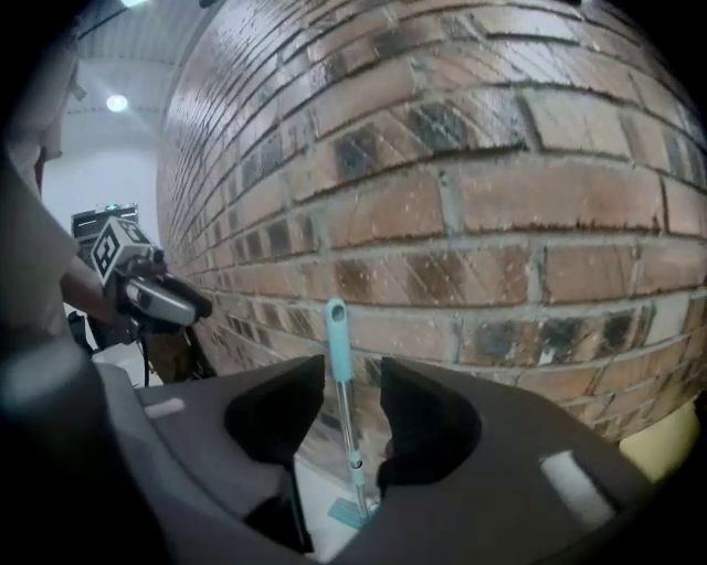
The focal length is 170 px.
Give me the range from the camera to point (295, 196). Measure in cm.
About 18.2 centimeters from the camera.
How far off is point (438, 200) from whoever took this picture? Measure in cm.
11.6 centimeters from the camera.
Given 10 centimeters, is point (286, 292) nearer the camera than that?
nope
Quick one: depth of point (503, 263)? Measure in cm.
It's 10.4 centimeters away.
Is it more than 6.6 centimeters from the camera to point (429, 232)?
yep
